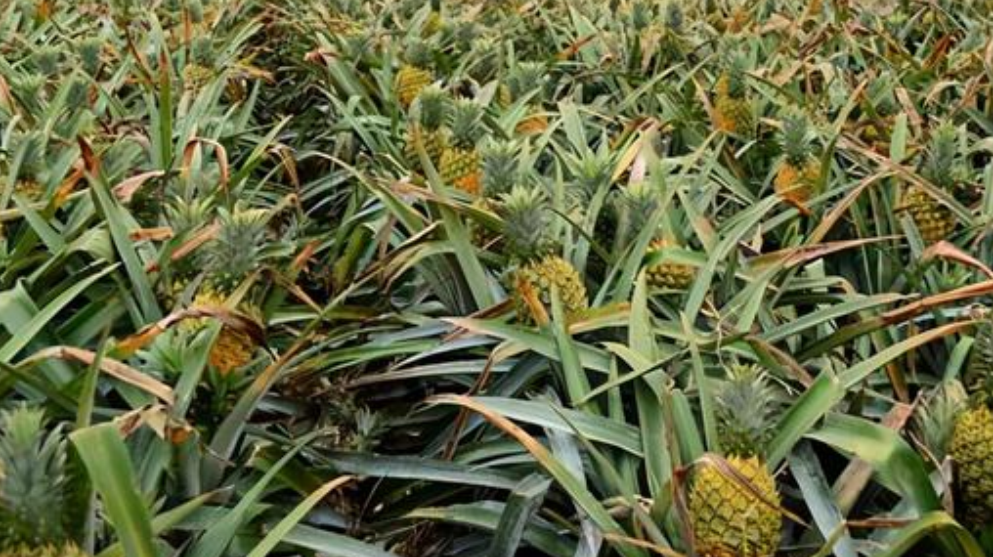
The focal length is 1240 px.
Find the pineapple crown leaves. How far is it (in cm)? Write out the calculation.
Position in the image: (30, 479)
Opposite edges: (26, 407), (34, 544)
Size in the image = sqrt((34 - 26)^2 + (544 - 407)^2) = 137 px
Physical size: about 14.5 cm
Depth = focal length * physical size / size in the image = 1240 * 14.5 / 137 = 131.2 cm
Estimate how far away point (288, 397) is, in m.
1.994
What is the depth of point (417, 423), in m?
2.055
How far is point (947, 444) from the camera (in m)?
1.652
